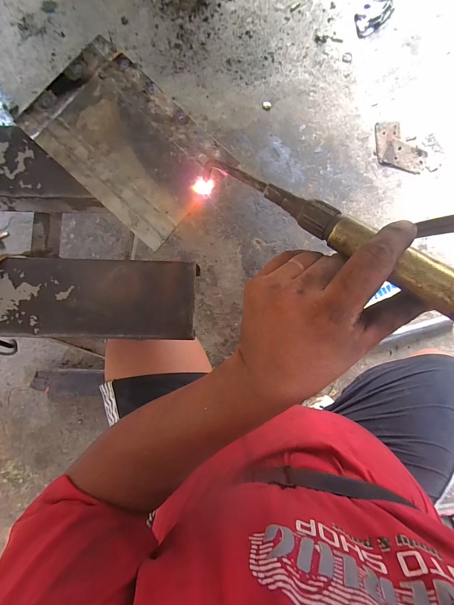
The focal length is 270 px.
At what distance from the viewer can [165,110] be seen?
357mm

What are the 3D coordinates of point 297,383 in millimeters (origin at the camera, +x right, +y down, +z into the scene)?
(51, 58, 196)

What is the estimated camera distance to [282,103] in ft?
2.859

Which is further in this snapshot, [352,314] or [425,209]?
[425,209]

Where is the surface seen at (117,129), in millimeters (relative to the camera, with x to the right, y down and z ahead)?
(-141, -223, 352)

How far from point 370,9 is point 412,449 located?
4.087 feet

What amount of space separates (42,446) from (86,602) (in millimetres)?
807

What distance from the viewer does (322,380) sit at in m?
0.189

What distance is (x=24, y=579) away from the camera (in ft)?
0.586

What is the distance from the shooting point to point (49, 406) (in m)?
0.796

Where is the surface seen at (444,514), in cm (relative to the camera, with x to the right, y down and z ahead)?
(62.2, 60.8, 78.2)

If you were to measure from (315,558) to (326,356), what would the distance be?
0.475 ft

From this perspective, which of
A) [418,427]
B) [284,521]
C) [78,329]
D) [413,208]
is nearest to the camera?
[284,521]

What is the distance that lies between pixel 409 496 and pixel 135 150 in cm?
51.8

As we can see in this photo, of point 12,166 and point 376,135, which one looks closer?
point 12,166

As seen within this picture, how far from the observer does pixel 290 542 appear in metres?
0.198

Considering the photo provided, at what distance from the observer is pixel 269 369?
0.203 m

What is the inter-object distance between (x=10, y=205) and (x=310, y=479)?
1.669ft

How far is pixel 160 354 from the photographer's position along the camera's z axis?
437 mm

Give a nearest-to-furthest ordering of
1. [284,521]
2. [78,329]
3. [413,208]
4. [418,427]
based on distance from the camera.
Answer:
[284,521], [78,329], [418,427], [413,208]

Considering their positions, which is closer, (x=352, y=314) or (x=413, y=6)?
(x=352, y=314)

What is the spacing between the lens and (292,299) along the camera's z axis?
0.564 ft

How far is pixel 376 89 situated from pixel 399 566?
45.12 inches
